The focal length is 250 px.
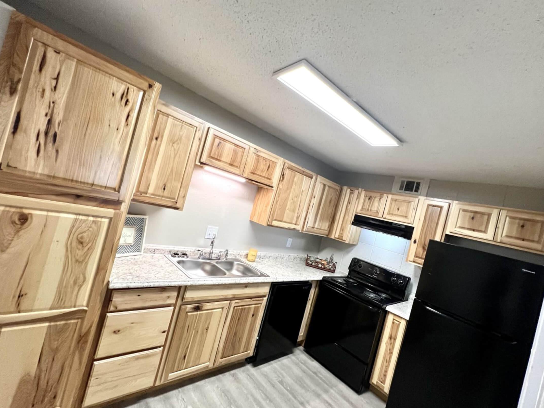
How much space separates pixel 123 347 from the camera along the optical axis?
5.60 ft

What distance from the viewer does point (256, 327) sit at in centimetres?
244

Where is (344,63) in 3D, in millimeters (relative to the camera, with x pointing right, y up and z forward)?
(362, 696, 1198)

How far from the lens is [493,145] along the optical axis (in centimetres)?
160

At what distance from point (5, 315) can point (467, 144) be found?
2864 mm

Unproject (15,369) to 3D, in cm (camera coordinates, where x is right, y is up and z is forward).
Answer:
(-129, -83, 131)

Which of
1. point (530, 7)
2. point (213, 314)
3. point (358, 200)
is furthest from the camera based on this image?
point (358, 200)

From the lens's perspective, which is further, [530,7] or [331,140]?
[331,140]

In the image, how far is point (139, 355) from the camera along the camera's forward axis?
178cm

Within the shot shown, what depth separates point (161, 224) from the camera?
7.59ft

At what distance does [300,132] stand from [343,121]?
0.70 meters

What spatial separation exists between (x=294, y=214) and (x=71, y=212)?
2101 mm

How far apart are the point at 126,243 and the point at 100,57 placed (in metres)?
1.37

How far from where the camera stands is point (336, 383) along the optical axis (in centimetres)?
253

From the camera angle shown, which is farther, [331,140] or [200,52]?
[331,140]

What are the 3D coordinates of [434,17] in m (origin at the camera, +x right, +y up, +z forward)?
(0.57, 0.65, 0.82)

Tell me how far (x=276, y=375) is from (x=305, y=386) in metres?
0.30

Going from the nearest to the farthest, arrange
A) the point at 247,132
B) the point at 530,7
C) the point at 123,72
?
the point at 530,7
the point at 123,72
the point at 247,132

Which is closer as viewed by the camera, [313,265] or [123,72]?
[123,72]

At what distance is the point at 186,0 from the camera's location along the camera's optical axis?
109cm

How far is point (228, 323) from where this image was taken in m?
2.22

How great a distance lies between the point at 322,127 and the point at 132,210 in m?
1.78

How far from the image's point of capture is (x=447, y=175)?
2.55 m
